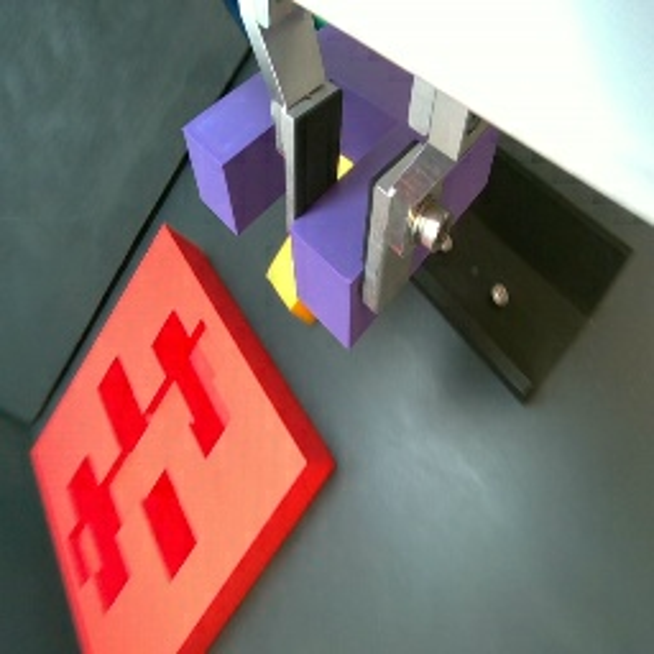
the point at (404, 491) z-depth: 0.291 m
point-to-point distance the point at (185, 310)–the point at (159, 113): 0.203 m
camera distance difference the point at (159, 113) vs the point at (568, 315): 0.185 m
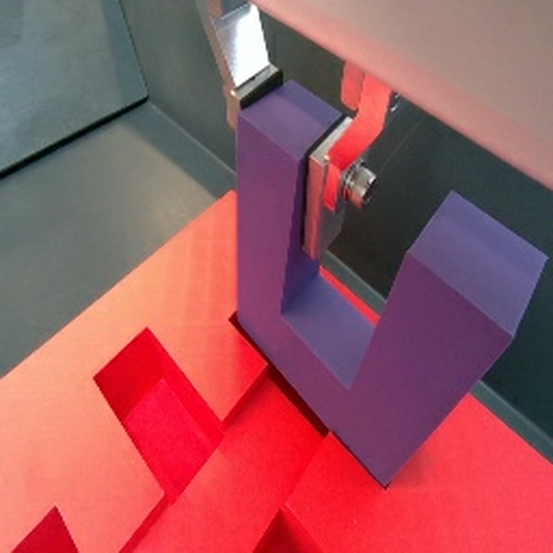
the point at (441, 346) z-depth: 0.101 m
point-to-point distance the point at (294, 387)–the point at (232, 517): 0.055 m
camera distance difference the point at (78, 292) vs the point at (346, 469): 0.108 m
